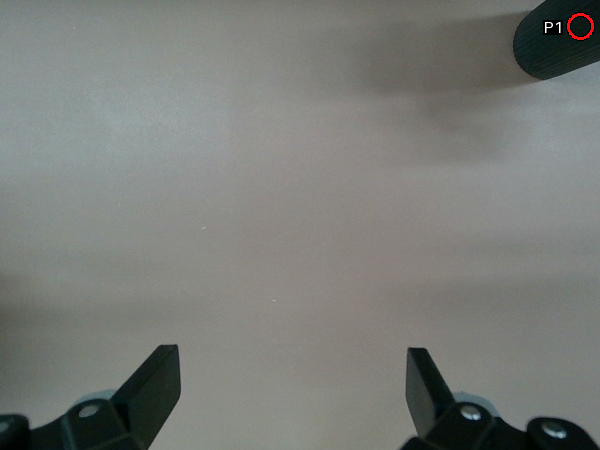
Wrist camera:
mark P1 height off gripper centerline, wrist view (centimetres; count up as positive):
+22.6
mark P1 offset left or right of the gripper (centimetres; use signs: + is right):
+27.6
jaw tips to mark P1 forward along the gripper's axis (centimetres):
25.2
